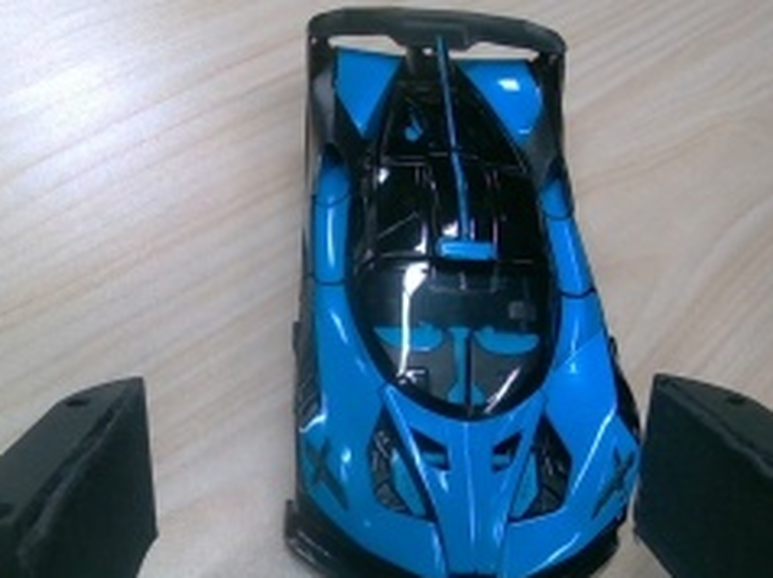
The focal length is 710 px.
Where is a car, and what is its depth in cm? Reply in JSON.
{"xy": [469, 414], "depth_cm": 13.3}
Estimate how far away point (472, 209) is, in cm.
14.8
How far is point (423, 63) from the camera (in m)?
0.183
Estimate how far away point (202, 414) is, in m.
0.155
